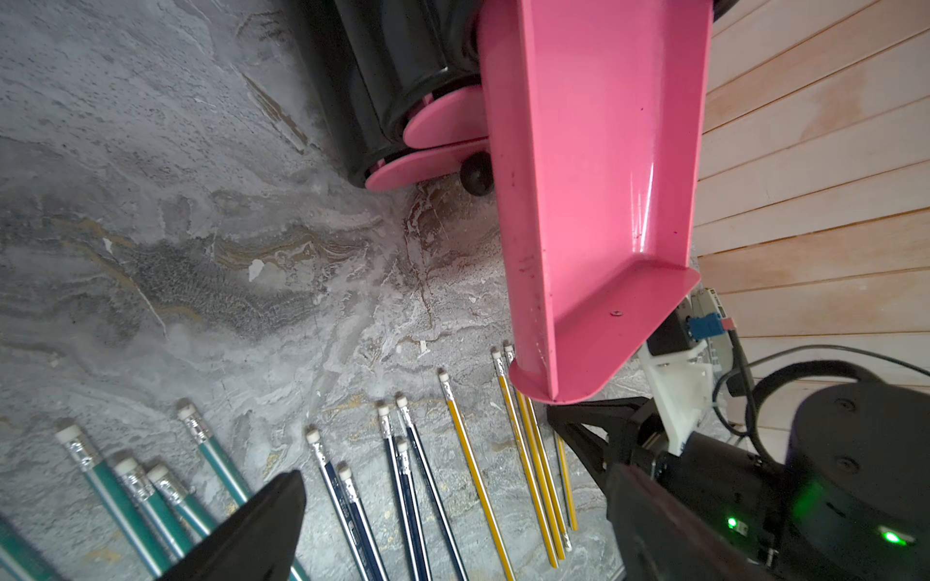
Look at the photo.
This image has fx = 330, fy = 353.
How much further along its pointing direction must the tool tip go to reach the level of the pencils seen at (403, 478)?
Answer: 8.1 cm
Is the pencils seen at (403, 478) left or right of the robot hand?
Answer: Left
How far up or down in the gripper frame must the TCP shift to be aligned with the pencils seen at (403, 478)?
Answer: Down by 11.3 cm
